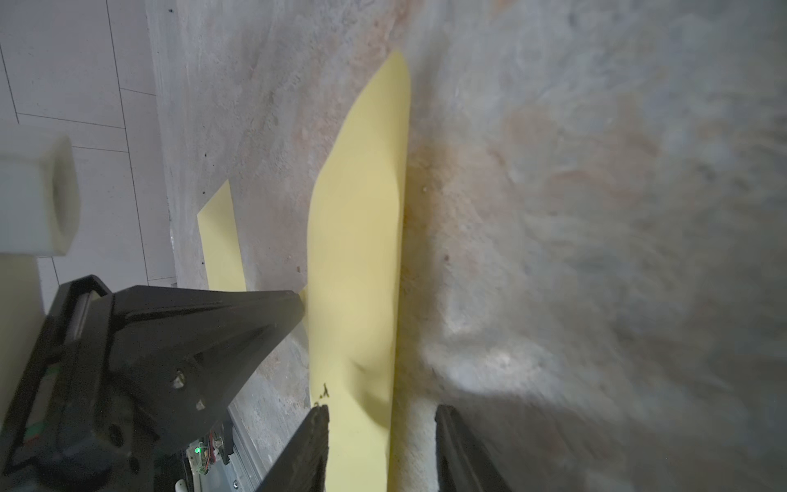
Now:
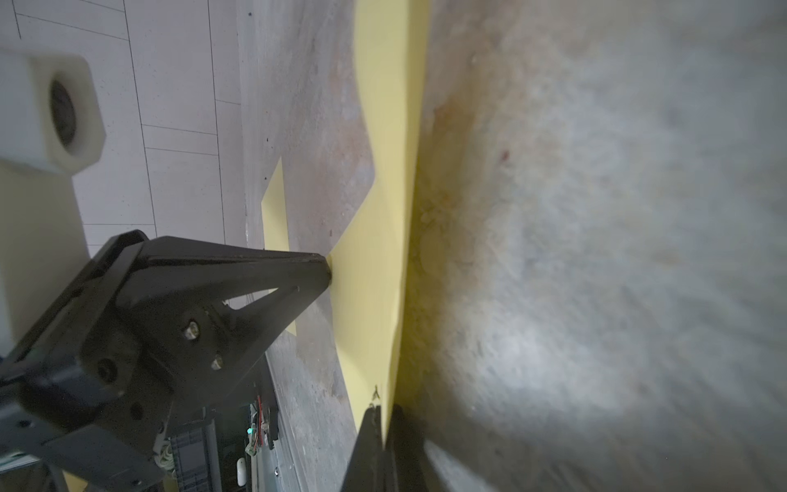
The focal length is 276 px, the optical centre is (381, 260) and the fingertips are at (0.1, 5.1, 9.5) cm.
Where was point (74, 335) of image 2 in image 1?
[80, 409]
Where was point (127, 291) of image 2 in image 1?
[117, 355]
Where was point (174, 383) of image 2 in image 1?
[158, 429]
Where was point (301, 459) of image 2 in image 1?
[267, 466]
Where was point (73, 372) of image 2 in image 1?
[87, 445]
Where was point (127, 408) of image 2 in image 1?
[127, 464]
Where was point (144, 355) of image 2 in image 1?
[135, 410]
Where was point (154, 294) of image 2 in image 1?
[147, 353]
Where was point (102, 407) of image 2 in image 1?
[110, 470]
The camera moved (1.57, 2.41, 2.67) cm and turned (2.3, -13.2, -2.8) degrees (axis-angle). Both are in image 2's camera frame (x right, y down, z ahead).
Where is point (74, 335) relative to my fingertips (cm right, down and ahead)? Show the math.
In image 1: (80, 409)
Lens distortion: small
With the camera's turn undone = (80, 409) rotated by (-2.3, 13.2, 2.8) degrees = (183, 383)
Disparity in x = 183 − 74 = 109 px
Pixels from centre = 183 − 381 = -198 px
Depth = (focal length × move right − pixels from centre × move ahead) ÷ disparity = (276 × 1.57 − (-198) × 2.67) ÷ 109 = (433.32 − (-528.66)) ÷ 109 = 961.98 ÷ 109 = 8.8 cm
Right of the camera ≈ -9.9 cm
Down from the camera ≈ 2.2 cm
From the fingertips = (right, down, depth) − fingertips = (-9.9, 2.2, 8.8) − (0.1, 5.1, 9.5) = (-10.0, -2.9, -0.7) cm
Is that point where the fingertips would close? no
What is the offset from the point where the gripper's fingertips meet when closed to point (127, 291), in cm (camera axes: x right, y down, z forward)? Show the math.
In image 1: (117, 355)
Lens distortion: small
With the camera's turn undone = (117, 355) rotated by (-2.3, 13.2, 2.8) degrees = (212, 341)
Disparity in x = 212 − 127 = 85 px
Pixels from centre = 212 − 381 = -169 px
Depth = (focal length × move right − pixels from centre × move ahead) ÷ disparity = (276 × 1.57 − (-169) × 2.67) ÷ 85 = (433.32 − (-451.23)) ÷ 85 = 884.55 ÷ 85 = 10.4 cm
Right of the camera = (x − centre x) × depth ÷ focal length = (127 − 381) × 10.4 ÷ 276 = -9.6 cm
Down from the camera = (y − centre y) × depth ÷ focal length = (291 − 260) × 10.4 ÷ 276 = 1.2 cm
From the fingertips = (right, down, depth) − fingertips = (-9.6, 1.2, 10.4) − (0.1, 5.1, 9.5) = (-9.7, -3.9, 0.9) cm
Is that point where the fingertips would close? no
